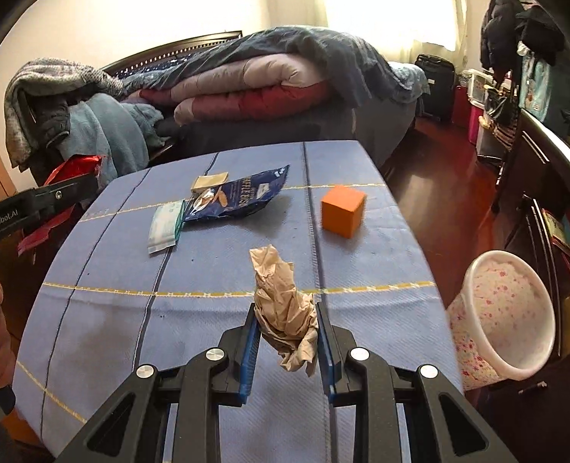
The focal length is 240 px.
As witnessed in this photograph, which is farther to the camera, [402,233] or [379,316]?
[402,233]

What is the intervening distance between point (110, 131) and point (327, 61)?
634 millimetres

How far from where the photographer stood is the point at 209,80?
543 mm

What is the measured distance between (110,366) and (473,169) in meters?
1.986

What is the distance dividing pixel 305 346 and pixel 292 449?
9.6 cm

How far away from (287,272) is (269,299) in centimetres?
1.5

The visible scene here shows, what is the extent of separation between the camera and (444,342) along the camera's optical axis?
0.456 feet

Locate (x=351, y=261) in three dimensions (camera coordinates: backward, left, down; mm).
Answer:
(-210, -62, 27)

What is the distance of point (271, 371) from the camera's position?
5.76 inches

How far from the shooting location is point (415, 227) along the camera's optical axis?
3.020 feet

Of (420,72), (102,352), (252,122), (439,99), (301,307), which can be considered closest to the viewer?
(301,307)

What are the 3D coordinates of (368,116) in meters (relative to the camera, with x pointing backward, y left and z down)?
(-0.645, -0.263, -0.371)

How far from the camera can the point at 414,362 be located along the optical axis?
135 millimetres

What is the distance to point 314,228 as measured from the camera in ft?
0.805

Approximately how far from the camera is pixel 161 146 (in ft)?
2.419

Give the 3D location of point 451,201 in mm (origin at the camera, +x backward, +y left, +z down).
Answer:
(-1024, -899, -179)

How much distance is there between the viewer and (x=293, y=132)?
0.504m

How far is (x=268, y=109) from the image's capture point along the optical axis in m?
0.489

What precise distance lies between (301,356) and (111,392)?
194 mm

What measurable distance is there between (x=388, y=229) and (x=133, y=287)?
28.7 cm

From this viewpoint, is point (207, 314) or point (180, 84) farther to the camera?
point (180, 84)

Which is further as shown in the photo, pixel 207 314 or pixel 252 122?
pixel 252 122

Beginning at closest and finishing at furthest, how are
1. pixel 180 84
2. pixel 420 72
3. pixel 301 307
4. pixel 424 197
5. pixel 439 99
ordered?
pixel 301 307, pixel 180 84, pixel 424 197, pixel 420 72, pixel 439 99
